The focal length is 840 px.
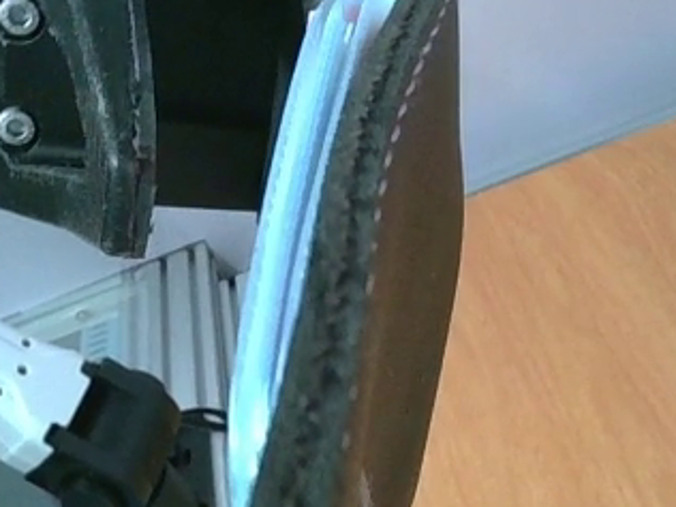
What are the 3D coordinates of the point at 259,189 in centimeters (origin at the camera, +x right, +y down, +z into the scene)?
(-1.8, -1.4, 19.0)

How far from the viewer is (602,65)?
0.772 metres

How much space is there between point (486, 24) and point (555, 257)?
21.5 centimetres

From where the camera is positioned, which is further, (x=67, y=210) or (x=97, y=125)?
(x=67, y=210)

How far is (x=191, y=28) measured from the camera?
0.562 feet

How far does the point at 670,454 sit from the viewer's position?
51.0cm

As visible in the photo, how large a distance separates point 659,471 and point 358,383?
1.618 ft

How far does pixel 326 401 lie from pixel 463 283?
61.5cm

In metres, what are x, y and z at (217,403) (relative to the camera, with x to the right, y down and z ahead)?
(-0.096, 0.118, 0.657)

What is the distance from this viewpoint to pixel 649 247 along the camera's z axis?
2.086 feet

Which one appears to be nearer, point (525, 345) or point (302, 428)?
point (302, 428)

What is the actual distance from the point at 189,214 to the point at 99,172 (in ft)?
2.274

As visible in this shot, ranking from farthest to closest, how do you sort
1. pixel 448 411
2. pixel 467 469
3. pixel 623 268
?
pixel 623 268 > pixel 448 411 > pixel 467 469

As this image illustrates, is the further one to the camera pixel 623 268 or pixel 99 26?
pixel 623 268

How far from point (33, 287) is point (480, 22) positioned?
488mm

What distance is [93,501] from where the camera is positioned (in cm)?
47.0

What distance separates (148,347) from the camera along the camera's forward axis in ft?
2.394

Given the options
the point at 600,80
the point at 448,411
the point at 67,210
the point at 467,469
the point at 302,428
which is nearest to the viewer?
the point at 302,428

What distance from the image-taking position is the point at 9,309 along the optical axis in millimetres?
824

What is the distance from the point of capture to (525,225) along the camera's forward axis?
0.695 metres

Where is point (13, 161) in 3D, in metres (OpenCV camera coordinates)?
(-0.061, -0.017, 0.156)

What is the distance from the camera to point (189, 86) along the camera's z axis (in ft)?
0.581
